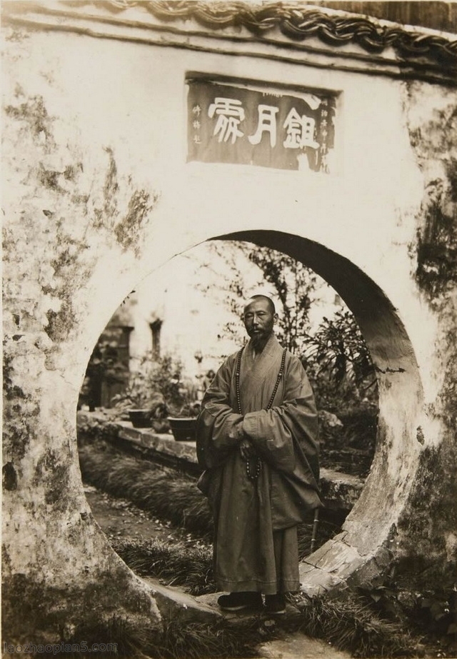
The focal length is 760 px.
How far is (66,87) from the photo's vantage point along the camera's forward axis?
13.7 feet

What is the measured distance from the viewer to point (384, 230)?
16.6 ft

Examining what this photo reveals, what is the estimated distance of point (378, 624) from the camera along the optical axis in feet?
15.5

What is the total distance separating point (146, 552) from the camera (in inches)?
247

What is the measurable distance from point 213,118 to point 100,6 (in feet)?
2.97

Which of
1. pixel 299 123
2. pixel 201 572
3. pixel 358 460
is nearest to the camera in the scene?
pixel 299 123

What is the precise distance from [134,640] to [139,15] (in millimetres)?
3502

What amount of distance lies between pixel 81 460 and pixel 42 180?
6996 mm

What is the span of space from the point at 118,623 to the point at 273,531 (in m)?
1.06

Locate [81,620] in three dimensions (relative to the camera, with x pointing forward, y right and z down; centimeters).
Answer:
(416, -81, 160)

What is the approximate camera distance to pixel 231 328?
9.77 metres

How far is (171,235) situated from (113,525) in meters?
4.50

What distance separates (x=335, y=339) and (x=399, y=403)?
6.53 feet

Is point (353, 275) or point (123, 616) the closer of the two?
point (123, 616)

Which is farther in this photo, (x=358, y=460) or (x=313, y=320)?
(x=313, y=320)

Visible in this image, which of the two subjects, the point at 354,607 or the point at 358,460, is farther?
the point at 358,460

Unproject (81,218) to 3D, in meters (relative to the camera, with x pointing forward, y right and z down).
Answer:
(4.24, -0.82, -0.62)

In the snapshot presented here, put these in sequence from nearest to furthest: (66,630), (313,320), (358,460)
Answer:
(66,630)
(358,460)
(313,320)

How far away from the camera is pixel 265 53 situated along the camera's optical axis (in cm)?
469

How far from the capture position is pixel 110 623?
421 centimetres

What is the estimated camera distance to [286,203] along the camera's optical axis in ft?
15.7

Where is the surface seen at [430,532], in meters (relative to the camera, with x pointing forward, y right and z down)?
(5.21, 1.38, 1.39)

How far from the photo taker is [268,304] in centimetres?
476
